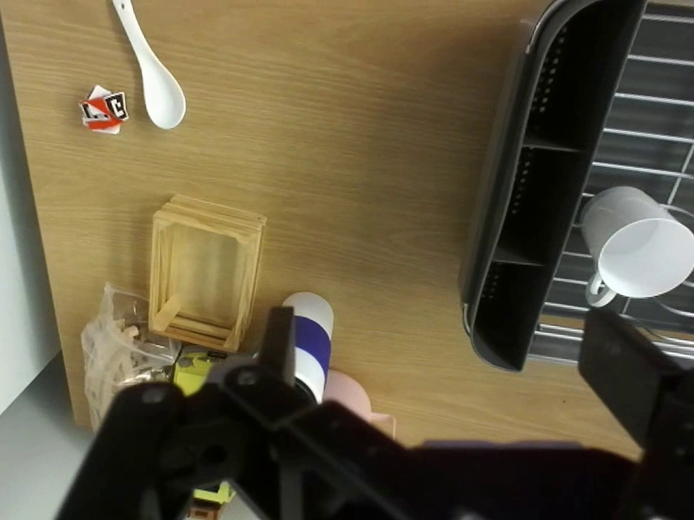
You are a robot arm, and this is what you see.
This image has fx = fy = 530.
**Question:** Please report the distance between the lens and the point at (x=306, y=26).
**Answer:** Roughly 0.510 m.

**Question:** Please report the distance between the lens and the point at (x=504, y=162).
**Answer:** Roughly 0.419 m.

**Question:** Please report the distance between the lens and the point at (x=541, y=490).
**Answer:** Roughly 0.086 m.

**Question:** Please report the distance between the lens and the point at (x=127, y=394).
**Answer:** Roughly 0.106 m.

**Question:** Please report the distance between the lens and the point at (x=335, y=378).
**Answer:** Roughly 0.686 m.

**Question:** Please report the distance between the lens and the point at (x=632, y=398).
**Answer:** Roughly 0.134 m.

